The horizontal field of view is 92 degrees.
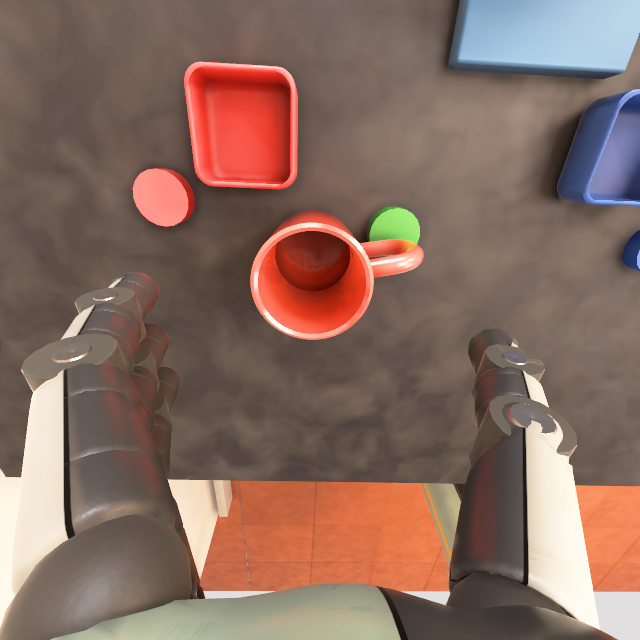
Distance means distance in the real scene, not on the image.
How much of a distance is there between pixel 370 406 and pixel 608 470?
0.977 feet

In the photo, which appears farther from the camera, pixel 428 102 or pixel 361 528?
pixel 361 528

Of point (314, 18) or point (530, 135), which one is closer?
point (314, 18)

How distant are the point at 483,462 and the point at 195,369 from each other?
0.26 m

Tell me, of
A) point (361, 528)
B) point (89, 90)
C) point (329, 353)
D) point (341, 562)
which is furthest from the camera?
point (341, 562)

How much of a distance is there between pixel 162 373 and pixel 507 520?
0.13 metres

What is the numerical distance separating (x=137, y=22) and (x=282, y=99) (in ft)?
0.29

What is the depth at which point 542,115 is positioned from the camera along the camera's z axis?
0.643 feet

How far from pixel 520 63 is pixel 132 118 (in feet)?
0.77

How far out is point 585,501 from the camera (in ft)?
5.30

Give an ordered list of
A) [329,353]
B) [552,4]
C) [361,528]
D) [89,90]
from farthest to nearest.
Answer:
1. [361,528]
2. [329,353]
3. [89,90]
4. [552,4]

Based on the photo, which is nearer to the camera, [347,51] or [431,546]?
[347,51]

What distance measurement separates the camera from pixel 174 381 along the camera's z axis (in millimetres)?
138

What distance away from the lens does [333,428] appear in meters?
0.31

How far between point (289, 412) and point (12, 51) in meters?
0.32

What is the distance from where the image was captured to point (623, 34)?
0.17m

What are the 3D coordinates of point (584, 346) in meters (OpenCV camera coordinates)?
(0.238, 0.024, 0.274)

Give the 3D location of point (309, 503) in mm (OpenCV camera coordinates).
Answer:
(-55, 955, 1585)

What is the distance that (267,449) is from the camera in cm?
32.5

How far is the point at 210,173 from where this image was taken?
0.20 m

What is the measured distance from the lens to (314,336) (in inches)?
7.15

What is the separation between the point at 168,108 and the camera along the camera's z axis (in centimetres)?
19.1

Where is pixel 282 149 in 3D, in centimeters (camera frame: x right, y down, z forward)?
(-2.5, -11.2, 19.9)
